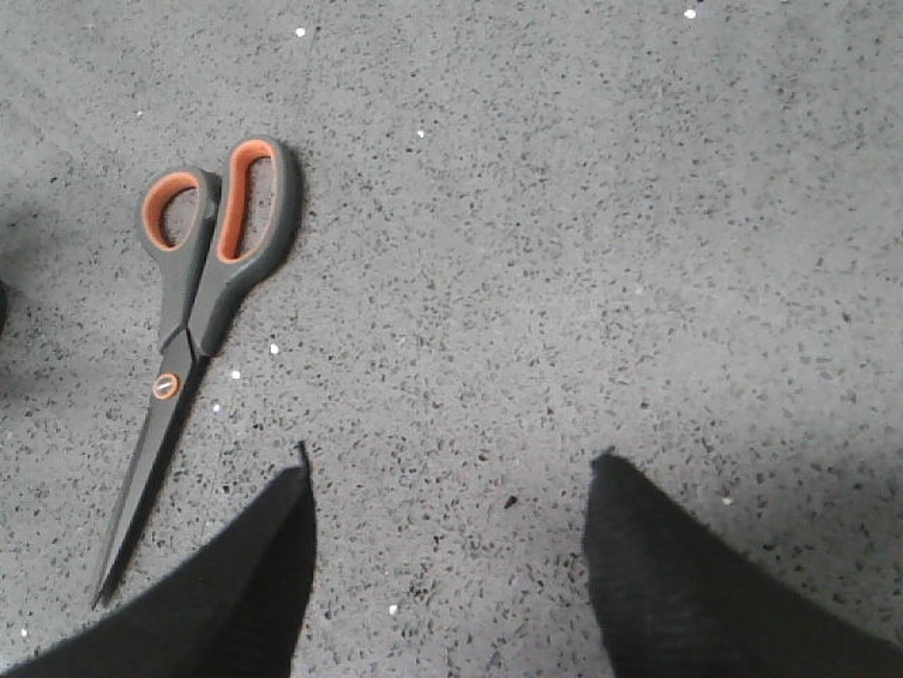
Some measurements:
jaw tip to the scissors at 199,302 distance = 20.0 cm.
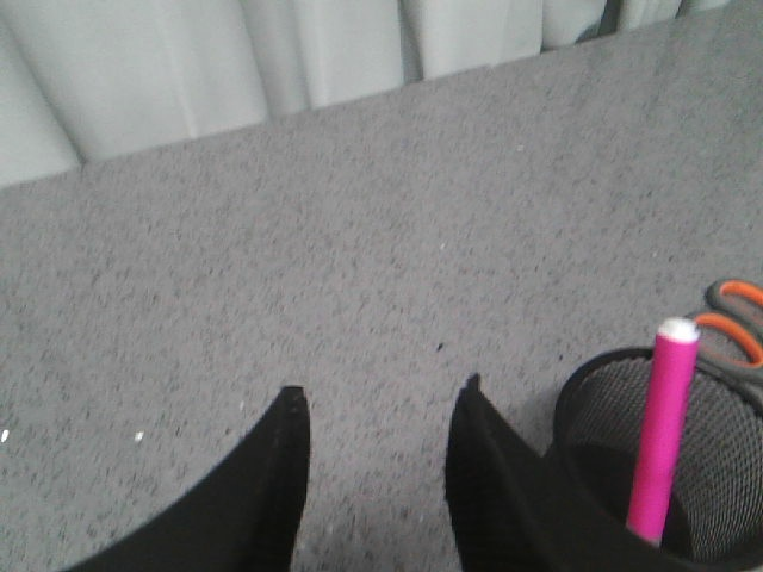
jaw tip to the scissors distance = 33.5 cm.
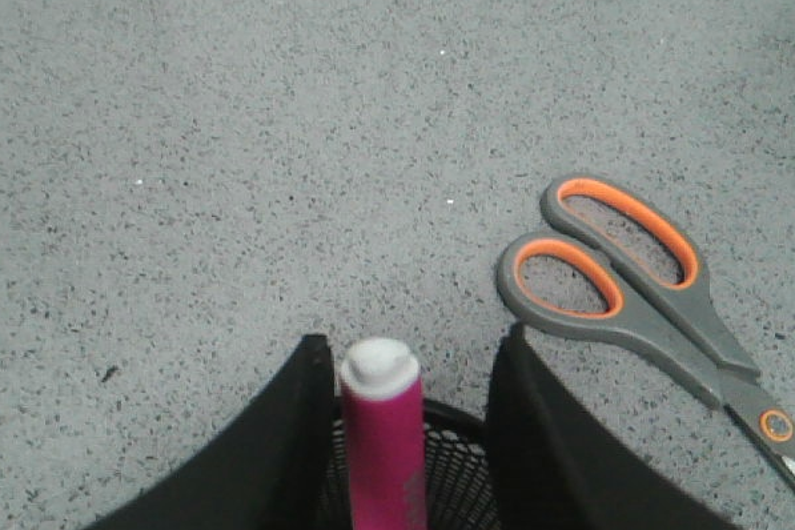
jaw tip to the bin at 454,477 distance = 4.3 cm.
